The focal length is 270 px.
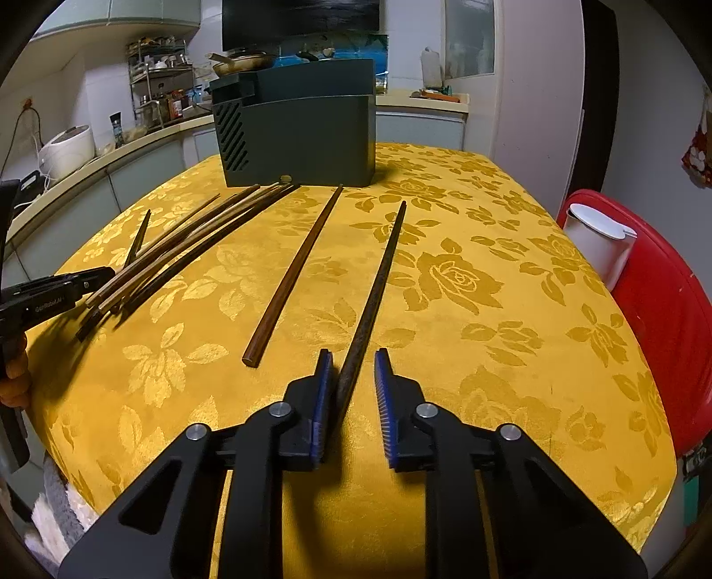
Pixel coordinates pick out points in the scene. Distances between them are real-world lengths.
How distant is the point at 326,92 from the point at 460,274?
10.82 inches

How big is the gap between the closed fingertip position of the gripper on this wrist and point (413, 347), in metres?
0.03

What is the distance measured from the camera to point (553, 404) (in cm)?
10.4

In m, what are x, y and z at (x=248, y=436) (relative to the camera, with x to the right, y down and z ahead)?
(-0.028, 0.039, 0.062)

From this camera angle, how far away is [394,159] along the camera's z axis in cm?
41.9

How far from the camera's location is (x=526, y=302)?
16.0 centimetres

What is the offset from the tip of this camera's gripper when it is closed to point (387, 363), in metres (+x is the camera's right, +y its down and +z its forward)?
(0.013, -0.007, -0.020)

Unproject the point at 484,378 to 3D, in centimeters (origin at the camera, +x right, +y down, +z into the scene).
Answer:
(6.5, 4.3, 12.1)

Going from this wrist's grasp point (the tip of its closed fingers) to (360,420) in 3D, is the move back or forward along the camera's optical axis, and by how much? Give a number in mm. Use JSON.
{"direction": "back", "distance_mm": 20}

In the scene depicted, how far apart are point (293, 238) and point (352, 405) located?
15.3cm

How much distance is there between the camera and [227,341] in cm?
14.1

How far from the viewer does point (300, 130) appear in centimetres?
27.6

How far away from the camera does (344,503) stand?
81 mm

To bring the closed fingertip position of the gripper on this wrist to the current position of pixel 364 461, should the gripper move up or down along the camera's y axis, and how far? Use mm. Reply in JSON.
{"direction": "down", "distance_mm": 31}

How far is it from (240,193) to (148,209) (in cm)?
18.0

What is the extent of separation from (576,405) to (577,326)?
0.07m

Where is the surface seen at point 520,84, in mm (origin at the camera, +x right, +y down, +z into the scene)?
(466, -577, 487)

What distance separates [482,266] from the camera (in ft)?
0.62

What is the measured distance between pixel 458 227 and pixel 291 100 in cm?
23.1

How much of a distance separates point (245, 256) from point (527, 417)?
0.712ft

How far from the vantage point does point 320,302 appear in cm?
16.5

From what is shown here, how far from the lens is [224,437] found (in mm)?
66

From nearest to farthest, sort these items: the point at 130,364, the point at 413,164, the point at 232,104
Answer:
the point at 130,364 → the point at 232,104 → the point at 413,164

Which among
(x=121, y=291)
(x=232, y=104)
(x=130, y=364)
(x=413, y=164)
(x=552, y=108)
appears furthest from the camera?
(x=552, y=108)

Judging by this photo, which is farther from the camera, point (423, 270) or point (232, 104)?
point (232, 104)

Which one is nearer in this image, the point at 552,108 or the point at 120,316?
the point at 120,316

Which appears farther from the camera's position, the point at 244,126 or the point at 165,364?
the point at 244,126
